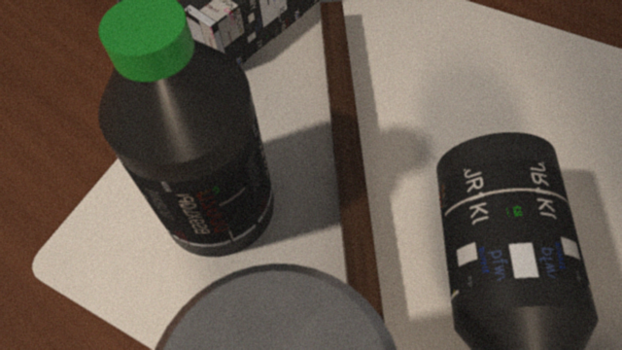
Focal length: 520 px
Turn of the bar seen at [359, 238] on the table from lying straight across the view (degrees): 87
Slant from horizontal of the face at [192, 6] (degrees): 1
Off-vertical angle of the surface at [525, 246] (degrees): 82
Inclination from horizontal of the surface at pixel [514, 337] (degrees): 45
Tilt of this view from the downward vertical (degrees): 31
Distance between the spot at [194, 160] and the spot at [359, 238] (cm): 10
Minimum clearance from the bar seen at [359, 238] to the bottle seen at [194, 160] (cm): 4
